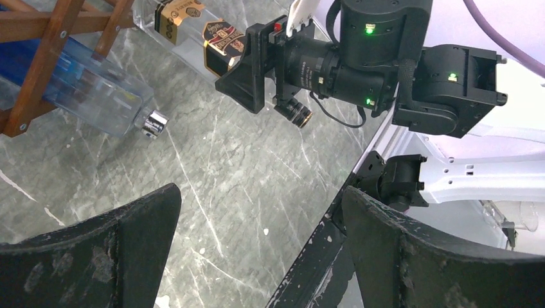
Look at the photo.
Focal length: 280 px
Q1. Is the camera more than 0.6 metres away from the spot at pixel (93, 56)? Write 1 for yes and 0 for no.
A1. 0

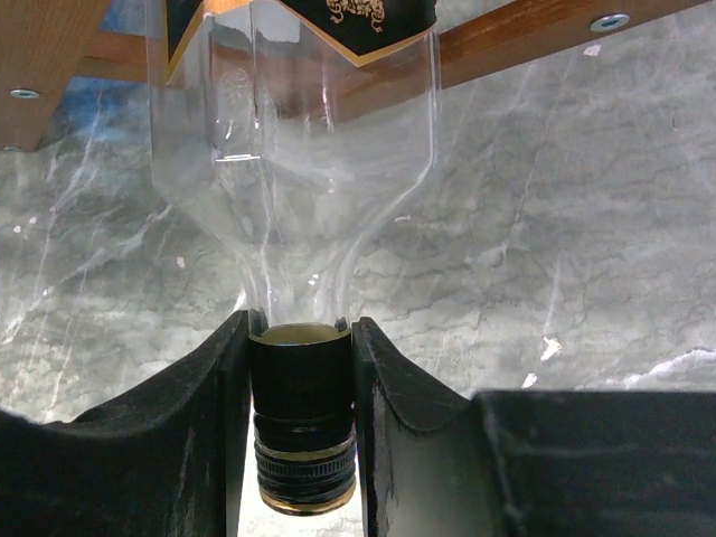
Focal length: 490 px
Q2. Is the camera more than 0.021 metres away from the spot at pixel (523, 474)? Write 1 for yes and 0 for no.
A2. 1

